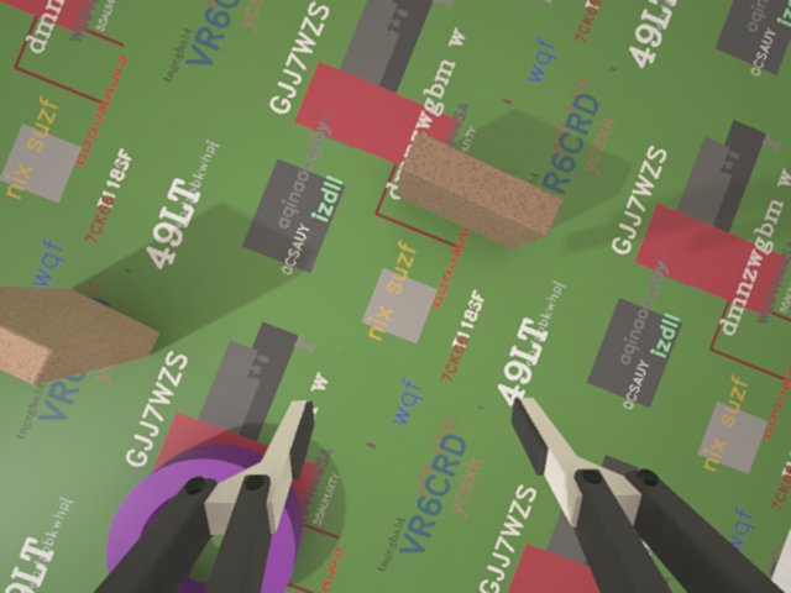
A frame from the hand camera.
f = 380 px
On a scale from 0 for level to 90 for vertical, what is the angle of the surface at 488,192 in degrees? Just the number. 0
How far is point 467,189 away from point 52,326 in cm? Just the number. 22.4
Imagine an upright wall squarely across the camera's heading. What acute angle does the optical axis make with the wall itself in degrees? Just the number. 2
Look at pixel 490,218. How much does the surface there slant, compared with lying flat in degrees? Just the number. 90
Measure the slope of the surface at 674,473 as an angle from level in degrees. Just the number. 0
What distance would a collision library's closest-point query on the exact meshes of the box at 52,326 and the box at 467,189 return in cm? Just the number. 18.3
